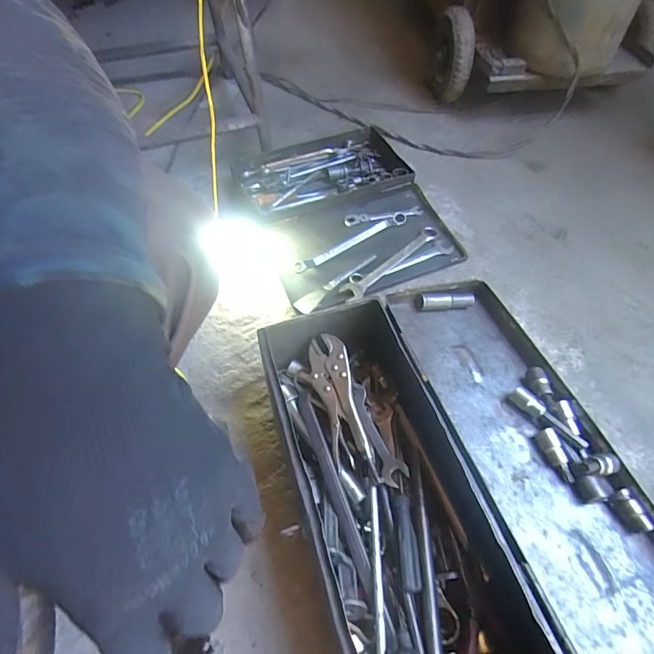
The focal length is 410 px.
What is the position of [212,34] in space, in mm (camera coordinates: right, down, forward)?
(-323, -824, 1162)

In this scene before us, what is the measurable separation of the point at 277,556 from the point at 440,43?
3.531 feet

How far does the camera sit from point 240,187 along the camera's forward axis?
2.799ft

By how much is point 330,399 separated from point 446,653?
0.886 ft

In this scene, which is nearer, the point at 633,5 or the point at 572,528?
the point at 572,528

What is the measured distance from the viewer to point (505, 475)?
1.377 feet

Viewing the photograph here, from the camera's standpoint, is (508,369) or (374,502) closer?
(374,502)

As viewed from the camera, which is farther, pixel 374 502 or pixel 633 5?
pixel 633 5

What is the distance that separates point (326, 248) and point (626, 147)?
684mm

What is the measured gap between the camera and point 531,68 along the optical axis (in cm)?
84.7

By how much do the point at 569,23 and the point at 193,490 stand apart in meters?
1.039

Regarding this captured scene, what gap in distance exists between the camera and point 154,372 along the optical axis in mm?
173

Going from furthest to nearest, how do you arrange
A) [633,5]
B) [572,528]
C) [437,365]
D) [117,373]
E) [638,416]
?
[633,5]
[638,416]
[437,365]
[572,528]
[117,373]

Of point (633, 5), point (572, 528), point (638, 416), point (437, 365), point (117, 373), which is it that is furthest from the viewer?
point (633, 5)

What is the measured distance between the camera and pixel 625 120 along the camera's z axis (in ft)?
2.965

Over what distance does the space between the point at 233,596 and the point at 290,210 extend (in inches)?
24.40

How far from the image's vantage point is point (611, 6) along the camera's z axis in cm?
75.6

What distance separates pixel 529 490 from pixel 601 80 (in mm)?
898

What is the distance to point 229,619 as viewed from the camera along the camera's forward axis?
448 mm

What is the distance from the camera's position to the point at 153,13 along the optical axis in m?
1.042

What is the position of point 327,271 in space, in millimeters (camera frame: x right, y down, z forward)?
(2, -99, 734)

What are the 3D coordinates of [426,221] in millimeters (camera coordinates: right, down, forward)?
(189, -200, 783)

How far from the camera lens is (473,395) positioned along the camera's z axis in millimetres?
475
